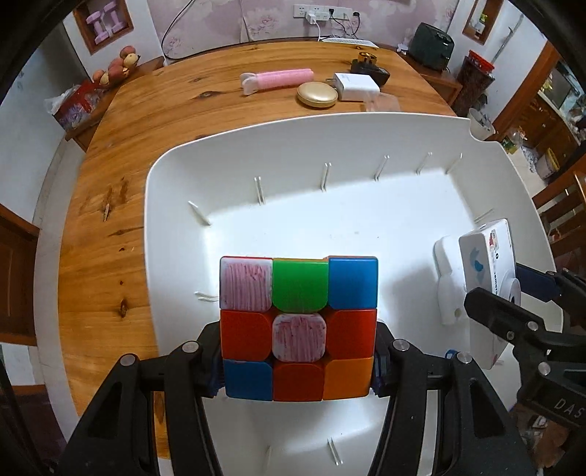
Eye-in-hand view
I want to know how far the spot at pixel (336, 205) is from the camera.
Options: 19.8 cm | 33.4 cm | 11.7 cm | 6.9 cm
19.8 cm
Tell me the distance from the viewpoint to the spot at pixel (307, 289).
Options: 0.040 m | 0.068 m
0.068 m
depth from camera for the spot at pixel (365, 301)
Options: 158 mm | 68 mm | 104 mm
68 mm
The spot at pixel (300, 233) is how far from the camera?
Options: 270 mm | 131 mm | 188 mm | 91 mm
188 mm
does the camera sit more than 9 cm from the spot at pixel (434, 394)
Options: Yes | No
Yes
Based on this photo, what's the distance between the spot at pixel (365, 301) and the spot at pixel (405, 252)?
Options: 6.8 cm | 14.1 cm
14.1 cm
